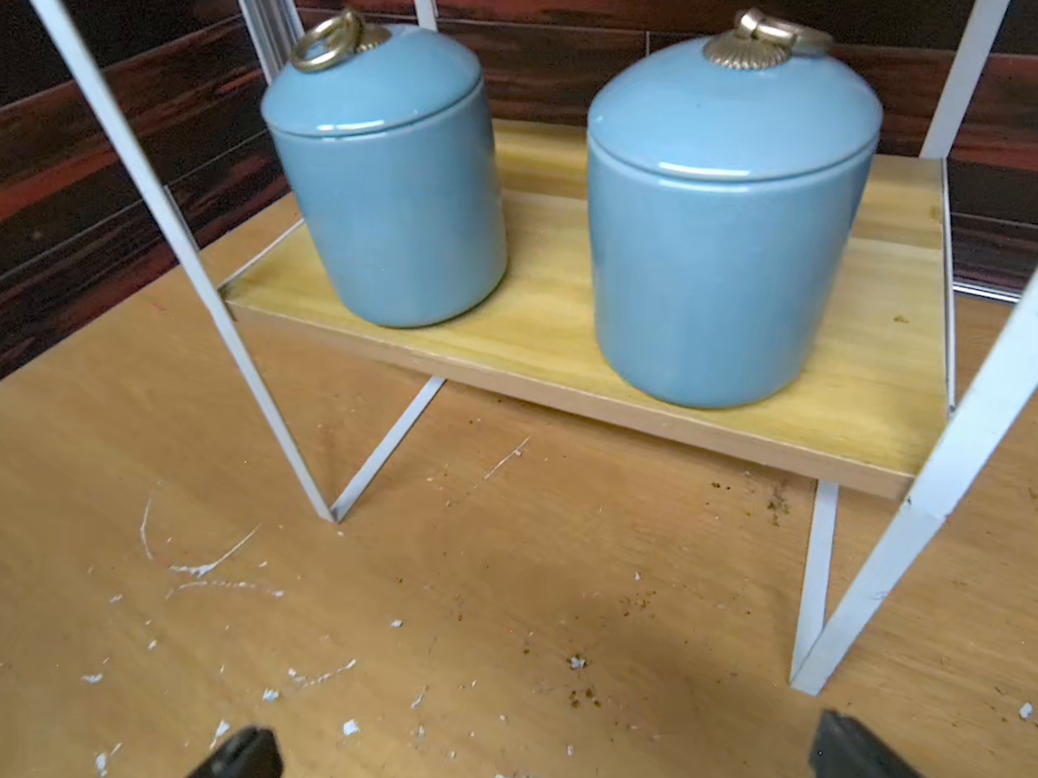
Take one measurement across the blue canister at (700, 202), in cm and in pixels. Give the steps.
Actual span ≈ 7.1 cm
Edges: (588, 166), (843, 248)
Span in the image = √((843 − 588)² + (248 − 166)²) = 268 px
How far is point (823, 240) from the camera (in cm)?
15.2
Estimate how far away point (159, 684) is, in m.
0.32
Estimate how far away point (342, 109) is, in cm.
18.0
